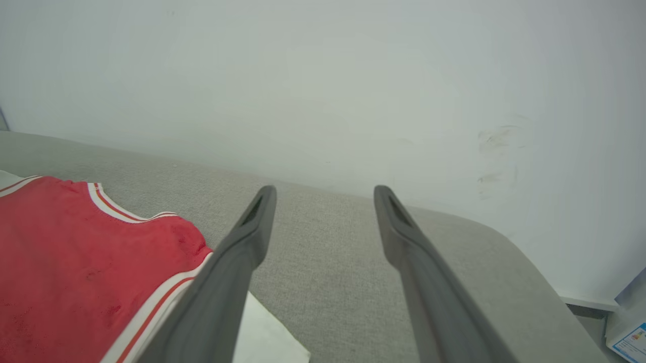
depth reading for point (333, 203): 0.393 m
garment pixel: (76, 262)
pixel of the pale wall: (323, 75)
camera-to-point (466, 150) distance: 0.533 m
